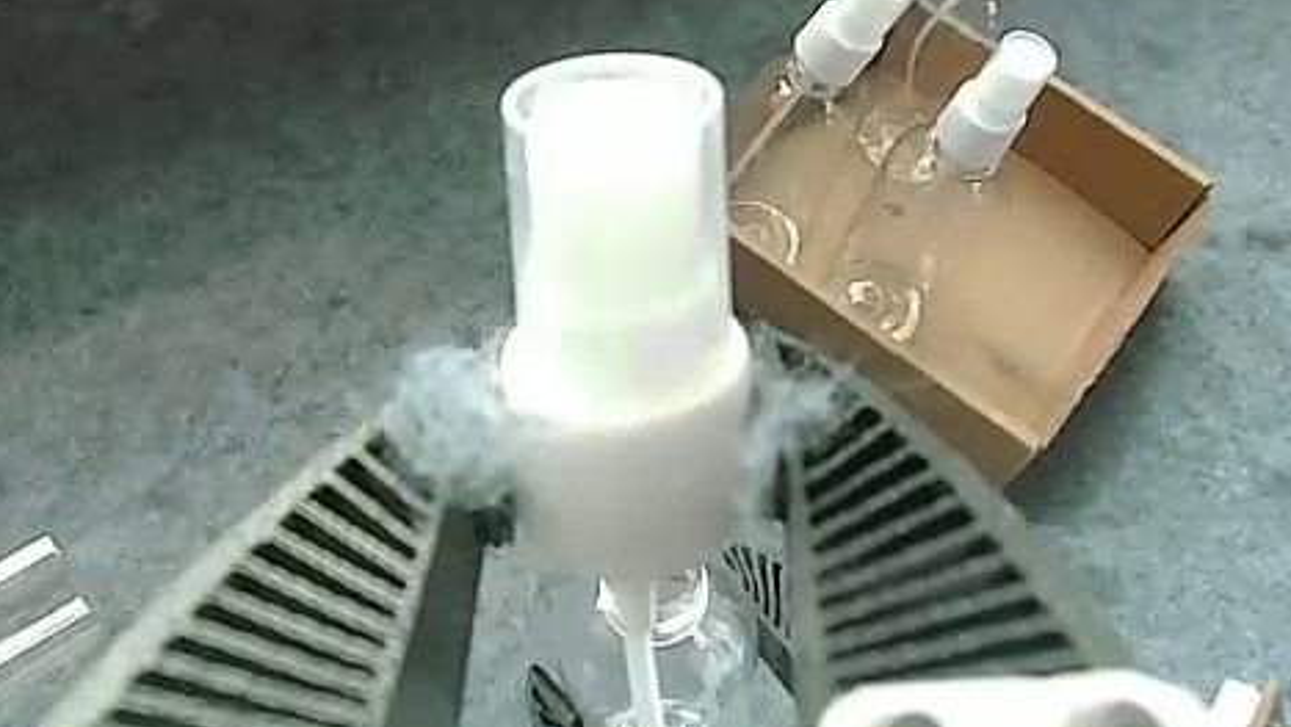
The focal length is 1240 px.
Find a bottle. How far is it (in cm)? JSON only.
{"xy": [902, 247], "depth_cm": 49.5}
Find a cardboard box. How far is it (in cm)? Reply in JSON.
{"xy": [1087, 222], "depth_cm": 51.4}
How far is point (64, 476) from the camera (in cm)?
40.3
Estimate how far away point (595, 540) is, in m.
0.11
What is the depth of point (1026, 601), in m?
0.09
